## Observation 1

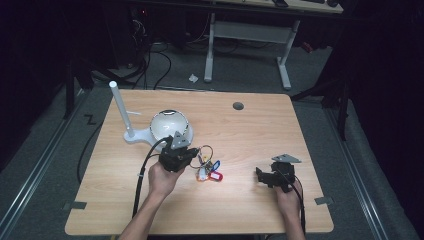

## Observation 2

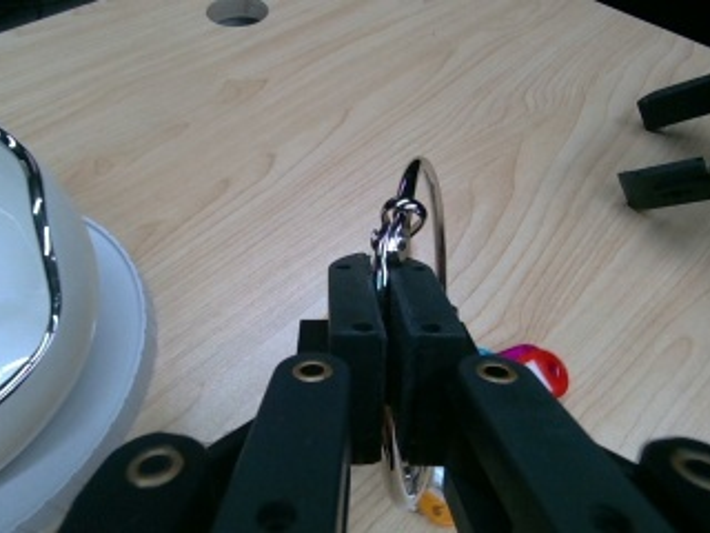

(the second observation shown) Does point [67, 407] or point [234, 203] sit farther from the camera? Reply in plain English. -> The more distant is point [234, 203].
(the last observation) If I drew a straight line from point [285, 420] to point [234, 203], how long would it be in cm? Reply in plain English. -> Estimated: 21.3 cm.
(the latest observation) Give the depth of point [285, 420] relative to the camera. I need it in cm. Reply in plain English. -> Maybe 6.1 cm.
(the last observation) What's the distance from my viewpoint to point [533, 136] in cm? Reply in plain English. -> The depth is 31.3 cm.
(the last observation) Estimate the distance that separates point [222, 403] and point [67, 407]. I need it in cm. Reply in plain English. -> Roughly 5.8 cm.
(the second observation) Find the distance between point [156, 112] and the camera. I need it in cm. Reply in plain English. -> I'd estimate 30.0 cm.
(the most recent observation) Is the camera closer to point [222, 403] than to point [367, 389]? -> No.
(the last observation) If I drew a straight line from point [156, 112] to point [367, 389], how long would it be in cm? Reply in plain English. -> It comes to 28.0 cm.
